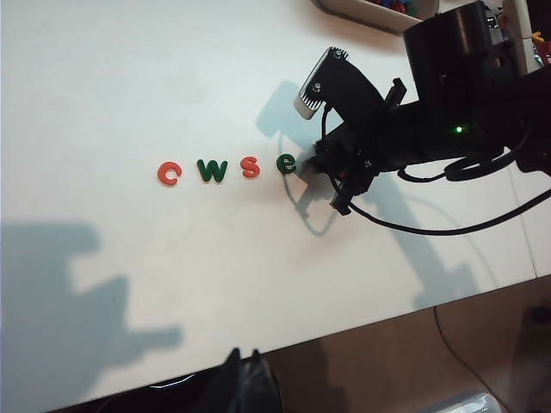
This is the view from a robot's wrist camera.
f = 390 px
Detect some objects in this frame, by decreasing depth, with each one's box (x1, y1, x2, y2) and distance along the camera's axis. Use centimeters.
red letter s: [240, 156, 261, 178], 43.8 cm
green letter w: [196, 159, 228, 182], 42.1 cm
red letter c: [158, 162, 182, 186], 40.4 cm

